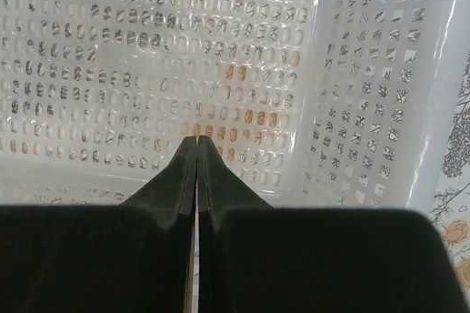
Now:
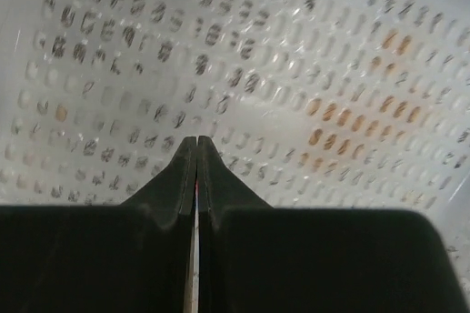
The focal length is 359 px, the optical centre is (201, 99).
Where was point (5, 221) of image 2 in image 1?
on the gripper
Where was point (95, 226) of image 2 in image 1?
on the gripper
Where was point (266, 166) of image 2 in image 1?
hidden
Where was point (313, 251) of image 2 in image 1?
on the gripper
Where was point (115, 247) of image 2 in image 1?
on the gripper
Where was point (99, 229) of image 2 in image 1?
on the gripper
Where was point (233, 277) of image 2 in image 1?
on the gripper
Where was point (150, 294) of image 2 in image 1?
on the gripper
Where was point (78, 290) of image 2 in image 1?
on the gripper
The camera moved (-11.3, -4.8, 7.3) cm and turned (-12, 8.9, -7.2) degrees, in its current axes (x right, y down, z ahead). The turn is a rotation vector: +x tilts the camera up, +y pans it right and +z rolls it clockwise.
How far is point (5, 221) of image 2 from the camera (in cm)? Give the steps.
Same point in image 1: it moves with the camera, so can't triangulate
Depth ≈ 3.3 cm
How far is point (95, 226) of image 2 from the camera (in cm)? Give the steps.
Same point in image 1: it moves with the camera, so can't triangulate
Depth ≈ 3.2 cm
